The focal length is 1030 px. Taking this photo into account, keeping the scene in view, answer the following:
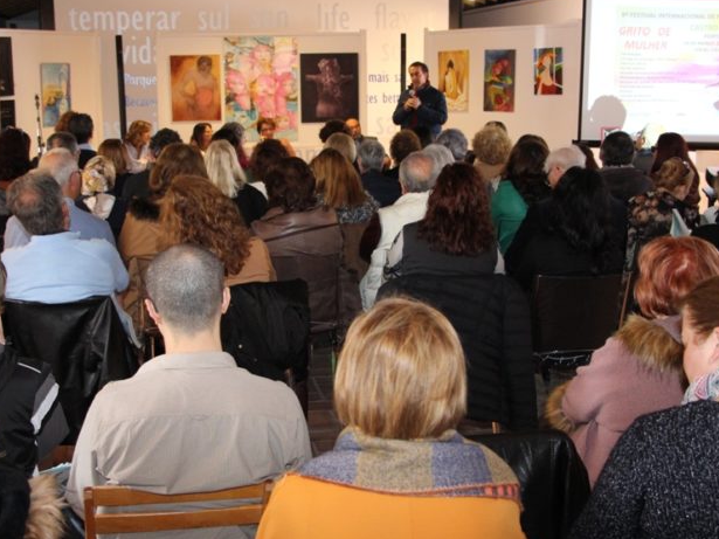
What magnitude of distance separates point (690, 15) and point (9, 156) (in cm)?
568

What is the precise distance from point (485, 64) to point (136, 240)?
7975mm

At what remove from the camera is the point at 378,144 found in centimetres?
693

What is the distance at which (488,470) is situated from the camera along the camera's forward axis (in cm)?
183

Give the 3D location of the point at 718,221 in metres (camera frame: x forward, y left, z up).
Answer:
(5.17, -1.81, 0.24)

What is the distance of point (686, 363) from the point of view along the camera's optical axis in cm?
211

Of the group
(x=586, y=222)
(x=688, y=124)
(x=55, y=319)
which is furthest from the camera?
(x=688, y=124)

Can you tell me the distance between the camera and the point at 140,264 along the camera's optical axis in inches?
195

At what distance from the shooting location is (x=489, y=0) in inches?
850

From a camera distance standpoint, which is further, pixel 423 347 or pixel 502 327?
pixel 502 327

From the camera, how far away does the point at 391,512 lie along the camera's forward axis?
175 cm

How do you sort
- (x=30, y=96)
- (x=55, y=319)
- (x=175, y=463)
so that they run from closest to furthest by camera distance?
(x=175, y=463), (x=55, y=319), (x=30, y=96)

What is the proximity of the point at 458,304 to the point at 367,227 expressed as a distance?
1.23 m

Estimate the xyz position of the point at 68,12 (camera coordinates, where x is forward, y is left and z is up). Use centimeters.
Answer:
(1479, 416, 367)

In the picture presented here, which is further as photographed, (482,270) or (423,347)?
(482,270)

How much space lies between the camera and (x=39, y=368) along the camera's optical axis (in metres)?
2.79

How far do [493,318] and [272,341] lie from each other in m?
0.84

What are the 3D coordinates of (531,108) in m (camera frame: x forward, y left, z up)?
(12.05, -2.01, 1.89)

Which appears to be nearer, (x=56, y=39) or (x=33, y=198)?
(x=33, y=198)

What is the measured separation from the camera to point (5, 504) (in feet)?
5.13

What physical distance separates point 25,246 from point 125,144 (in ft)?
13.5

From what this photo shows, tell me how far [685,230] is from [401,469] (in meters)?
4.07

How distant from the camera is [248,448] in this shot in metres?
2.41
